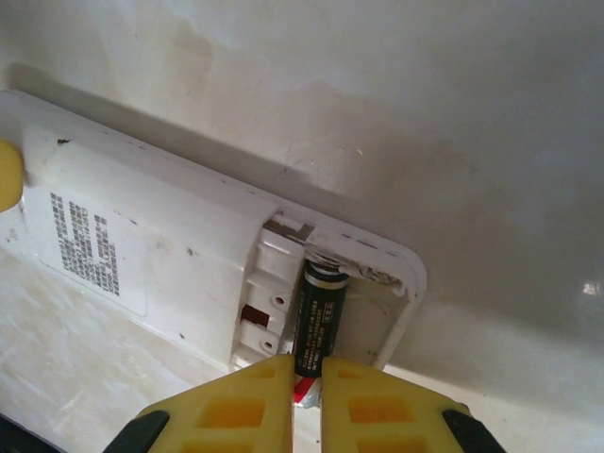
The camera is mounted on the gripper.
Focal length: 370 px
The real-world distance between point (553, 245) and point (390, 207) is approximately 3.1 cm.
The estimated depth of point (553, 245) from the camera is 6.9 cm.
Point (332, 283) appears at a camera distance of 7.8 cm.
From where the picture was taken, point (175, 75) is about 8.5 cm away.
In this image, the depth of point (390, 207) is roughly 7.8 cm.
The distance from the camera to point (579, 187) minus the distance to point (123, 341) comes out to -8.3 cm.
